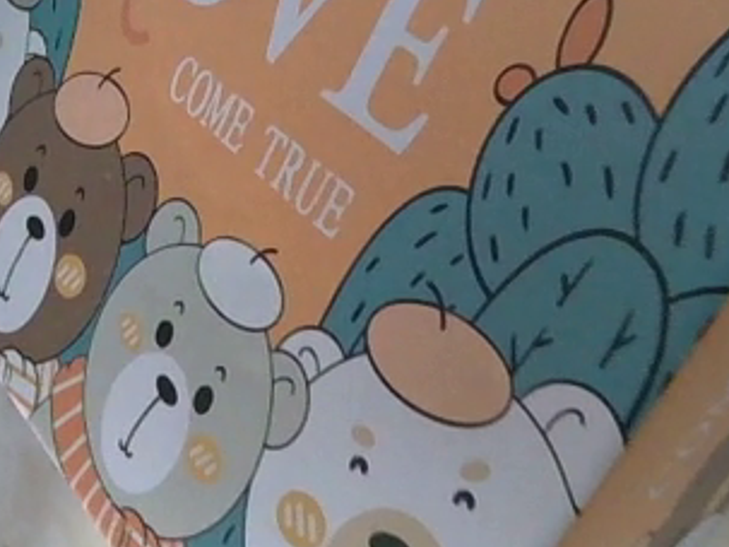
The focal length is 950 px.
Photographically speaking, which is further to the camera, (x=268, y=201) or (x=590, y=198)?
(x=268, y=201)

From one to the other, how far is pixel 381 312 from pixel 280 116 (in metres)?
0.034

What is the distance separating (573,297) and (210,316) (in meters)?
0.059

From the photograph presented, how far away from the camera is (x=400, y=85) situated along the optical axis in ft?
0.401

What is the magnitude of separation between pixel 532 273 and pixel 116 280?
7.7 centimetres

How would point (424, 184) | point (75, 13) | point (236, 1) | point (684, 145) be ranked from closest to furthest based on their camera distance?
point (684, 145), point (424, 184), point (236, 1), point (75, 13)

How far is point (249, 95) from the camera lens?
0.140 m

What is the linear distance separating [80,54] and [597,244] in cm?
10.7

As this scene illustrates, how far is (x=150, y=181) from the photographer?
154 millimetres

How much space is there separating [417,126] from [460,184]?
1.1 cm

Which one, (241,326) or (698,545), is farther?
(698,545)

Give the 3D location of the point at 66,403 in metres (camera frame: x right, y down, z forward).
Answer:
(-0.051, 0.022, 0.162)

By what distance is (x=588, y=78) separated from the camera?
0.344 ft

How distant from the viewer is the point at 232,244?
14.0 cm

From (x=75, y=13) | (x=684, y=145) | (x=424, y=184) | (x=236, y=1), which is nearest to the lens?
(x=684, y=145)

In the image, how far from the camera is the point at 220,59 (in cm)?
14.5

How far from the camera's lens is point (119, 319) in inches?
6.10

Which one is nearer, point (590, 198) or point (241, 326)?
point (590, 198)

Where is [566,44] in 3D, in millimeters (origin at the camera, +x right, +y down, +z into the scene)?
(23, -26, 107)

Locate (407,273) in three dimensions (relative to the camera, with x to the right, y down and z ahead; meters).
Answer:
(0.005, 0.000, 0.119)

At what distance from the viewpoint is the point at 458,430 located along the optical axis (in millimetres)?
112

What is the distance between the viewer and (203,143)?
0.146m

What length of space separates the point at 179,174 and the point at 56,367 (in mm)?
43
